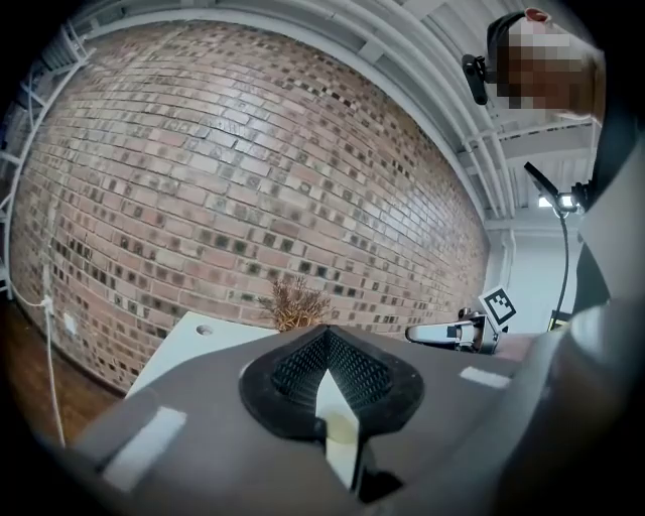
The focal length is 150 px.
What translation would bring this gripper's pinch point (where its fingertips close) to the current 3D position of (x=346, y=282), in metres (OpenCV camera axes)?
(0.095, 0.076, 0.587)

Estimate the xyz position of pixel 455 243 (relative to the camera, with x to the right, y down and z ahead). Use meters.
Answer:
(1.257, -0.112, 1.195)

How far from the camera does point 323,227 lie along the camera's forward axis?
626 mm

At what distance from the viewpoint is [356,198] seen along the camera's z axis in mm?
682

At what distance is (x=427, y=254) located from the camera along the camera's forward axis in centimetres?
97.6

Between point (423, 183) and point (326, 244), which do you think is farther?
point (423, 183)

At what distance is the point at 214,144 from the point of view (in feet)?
1.362

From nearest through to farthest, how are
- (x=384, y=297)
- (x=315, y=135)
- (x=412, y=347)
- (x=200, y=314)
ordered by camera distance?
1. (x=412, y=347)
2. (x=200, y=314)
3. (x=315, y=135)
4. (x=384, y=297)

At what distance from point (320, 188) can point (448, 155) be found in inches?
60.83

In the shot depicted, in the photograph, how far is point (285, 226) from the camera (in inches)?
22.10

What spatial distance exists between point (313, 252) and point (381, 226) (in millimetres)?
395

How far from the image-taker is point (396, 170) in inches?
31.06

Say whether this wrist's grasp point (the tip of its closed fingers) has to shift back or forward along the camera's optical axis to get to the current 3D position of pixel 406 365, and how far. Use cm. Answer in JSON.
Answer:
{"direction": "back", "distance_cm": 5.4}

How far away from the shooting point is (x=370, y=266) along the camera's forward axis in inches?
29.54

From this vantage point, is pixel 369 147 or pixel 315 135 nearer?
pixel 315 135

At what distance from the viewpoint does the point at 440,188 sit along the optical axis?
1.030 m

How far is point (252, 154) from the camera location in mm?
481

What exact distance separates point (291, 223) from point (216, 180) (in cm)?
32.0

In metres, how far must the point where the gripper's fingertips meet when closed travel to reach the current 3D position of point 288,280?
0.499

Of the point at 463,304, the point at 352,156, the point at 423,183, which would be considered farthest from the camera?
the point at 463,304

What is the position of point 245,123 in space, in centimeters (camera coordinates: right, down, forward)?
(-31.1, -52.2, 44.8)

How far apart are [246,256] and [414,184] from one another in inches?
41.71

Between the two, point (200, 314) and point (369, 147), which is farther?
point (369, 147)

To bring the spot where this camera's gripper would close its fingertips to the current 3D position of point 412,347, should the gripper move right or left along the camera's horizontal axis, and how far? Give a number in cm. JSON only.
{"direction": "right", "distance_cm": 4.2}

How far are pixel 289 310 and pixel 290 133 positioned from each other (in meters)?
0.675

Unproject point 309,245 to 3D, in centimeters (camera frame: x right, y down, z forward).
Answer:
(-5.7, -3.9, 60.8)

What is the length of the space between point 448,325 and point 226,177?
0.718m
